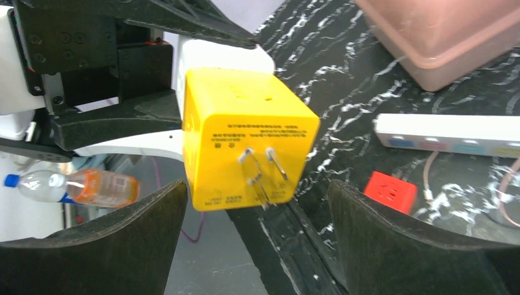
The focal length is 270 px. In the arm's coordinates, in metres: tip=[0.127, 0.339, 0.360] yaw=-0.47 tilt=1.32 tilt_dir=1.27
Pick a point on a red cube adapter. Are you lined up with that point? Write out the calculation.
Red cube adapter: pixel (387, 190)
Where the gripper would land, going straight down: (257, 184)
Gap right in the picture ≈ 0.041 m
Gap up in the picture ≈ 0.050 m, after correcting for the viewing angle (in raw pixels, the point is below the landing spot)
Picture right, in the arm's axes = (cos(yaw), sin(yaw)) = (cos(-0.47), sin(-0.47)) = (0.892, -0.453)
Picture up, in the arm's axes = (-sin(yaw), cos(yaw)) = (0.453, 0.892)
Move = gap right × picture right + gap up × picture up = 0.041 × (0.892, -0.453) + 0.050 × (0.453, 0.892) = (0.059, 0.026) m
New position = tip + move = (0.127, 0.339) + (0.059, 0.026) = (0.186, 0.365) m
Length of the move = √(0.059² + 0.026²) = 0.064 m
Lined up (within 0.02 m)? 0.064 ≥ 0.02, so no
